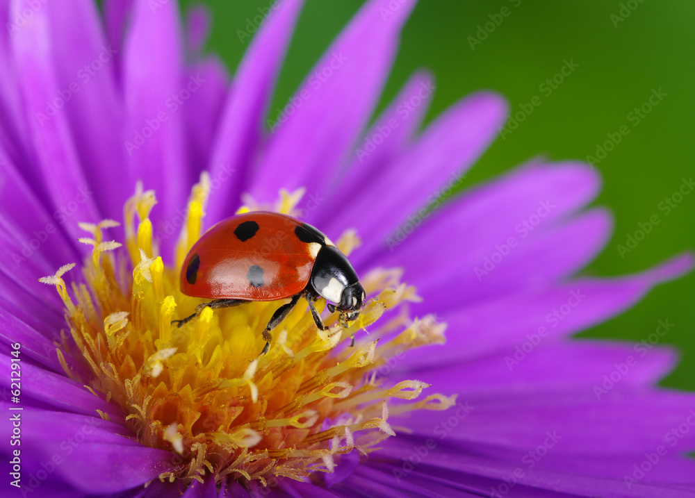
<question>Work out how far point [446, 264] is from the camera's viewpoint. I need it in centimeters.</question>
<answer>4.2 centimetres</answer>
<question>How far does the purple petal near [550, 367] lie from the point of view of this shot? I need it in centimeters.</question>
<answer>4.1 centimetres</answer>
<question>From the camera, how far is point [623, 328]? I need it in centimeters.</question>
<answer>4.9 centimetres</answer>
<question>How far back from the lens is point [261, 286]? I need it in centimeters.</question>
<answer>3.3 centimetres</answer>
